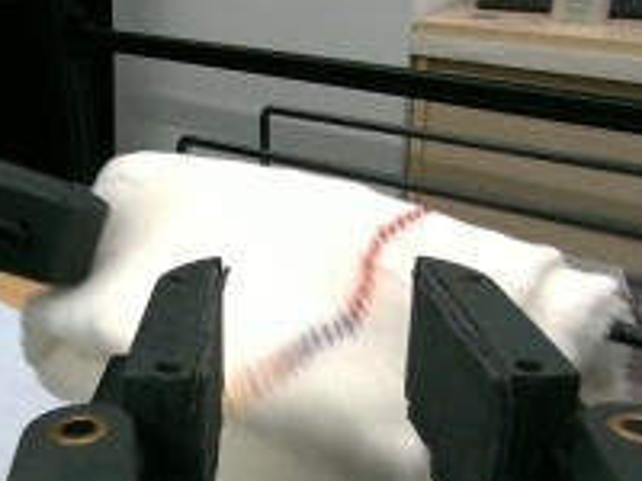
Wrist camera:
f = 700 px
Comparing point [4, 267] and point [524, 17], the more distant object is point [524, 17].
The distance of point [152, 206] from point [547, 75] is about 1.23 meters.
By my estimate, point [534, 56] is 1.28 meters from the camera.
For point [113, 49] versus point [499, 101], the deeper object is point [113, 49].
Point [547, 75] appears at a camera distance of 1.29 meters.
The camera depth at point [152, 206] is 0.18 meters.
Point [524, 17] and point [4, 267] are 1.42 meters apart.
